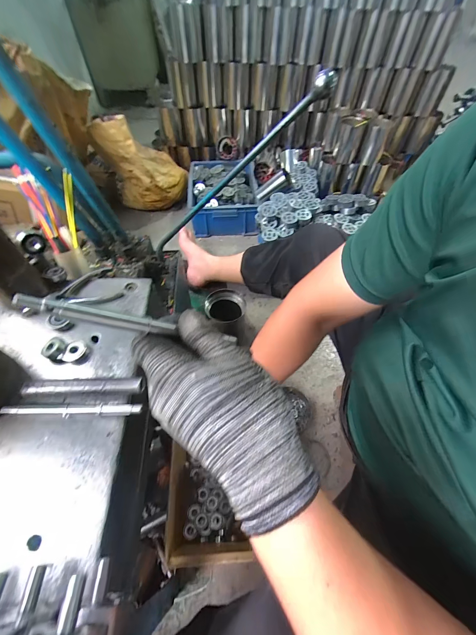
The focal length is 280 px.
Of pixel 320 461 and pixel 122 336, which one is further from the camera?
pixel 320 461

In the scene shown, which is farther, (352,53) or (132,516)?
(352,53)

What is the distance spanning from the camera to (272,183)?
1.12m

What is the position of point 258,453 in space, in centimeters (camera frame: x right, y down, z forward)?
(1.2, 8.1, 16.4)

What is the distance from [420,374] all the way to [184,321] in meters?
0.26

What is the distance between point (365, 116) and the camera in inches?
42.84

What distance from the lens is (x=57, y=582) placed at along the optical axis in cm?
24.5

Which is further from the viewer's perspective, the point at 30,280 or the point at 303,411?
the point at 303,411

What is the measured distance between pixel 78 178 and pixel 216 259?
52.4 cm

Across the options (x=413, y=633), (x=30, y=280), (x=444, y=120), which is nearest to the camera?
(x=413, y=633)

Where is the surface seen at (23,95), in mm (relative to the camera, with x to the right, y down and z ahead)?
(-290, -299, 372)

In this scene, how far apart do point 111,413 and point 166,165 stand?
1311 mm

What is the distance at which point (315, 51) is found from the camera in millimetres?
1221

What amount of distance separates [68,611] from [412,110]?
1.87 m

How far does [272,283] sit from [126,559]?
0.61 m

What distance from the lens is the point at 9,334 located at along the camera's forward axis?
1.284ft

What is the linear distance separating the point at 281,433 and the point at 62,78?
46.16 inches

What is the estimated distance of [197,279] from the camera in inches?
38.78

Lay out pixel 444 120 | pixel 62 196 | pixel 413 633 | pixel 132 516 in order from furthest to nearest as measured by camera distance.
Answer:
pixel 444 120 → pixel 62 196 → pixel 132 516 → pixel 413 633

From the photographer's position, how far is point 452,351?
255 millimetres

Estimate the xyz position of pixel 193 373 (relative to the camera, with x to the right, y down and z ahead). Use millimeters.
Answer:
(-28, 35, 173)

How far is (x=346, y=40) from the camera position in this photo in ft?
3.88

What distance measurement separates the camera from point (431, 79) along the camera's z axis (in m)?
1.22
